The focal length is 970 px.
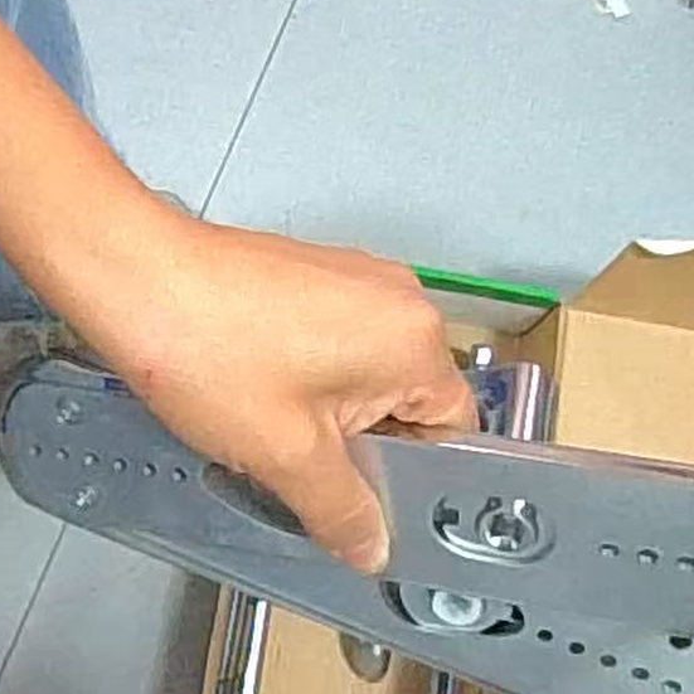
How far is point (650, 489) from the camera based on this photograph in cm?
24.0

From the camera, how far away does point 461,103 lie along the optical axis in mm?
708

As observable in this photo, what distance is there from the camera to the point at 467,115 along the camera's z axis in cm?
70.5

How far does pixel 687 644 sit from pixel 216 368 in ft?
0.502

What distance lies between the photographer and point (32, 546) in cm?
61.7

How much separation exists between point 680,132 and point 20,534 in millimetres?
526

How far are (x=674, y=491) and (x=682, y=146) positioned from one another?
512 mm

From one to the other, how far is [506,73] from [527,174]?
84 mm

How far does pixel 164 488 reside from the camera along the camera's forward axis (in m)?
0.279

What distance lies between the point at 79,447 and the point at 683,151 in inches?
21.35

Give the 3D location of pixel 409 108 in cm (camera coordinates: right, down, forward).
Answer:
(4.6, -17.6, 70.6)

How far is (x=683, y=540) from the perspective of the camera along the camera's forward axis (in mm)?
245

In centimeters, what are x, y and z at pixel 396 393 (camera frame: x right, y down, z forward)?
(1.2, 1.1, 23.7)

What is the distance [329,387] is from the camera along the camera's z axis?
0.231m

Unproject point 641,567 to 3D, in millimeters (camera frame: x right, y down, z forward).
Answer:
(73, 54, 252)

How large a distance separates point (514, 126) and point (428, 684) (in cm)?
38.1

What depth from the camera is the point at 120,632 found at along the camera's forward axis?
61.3cm

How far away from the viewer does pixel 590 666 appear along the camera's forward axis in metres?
0.287
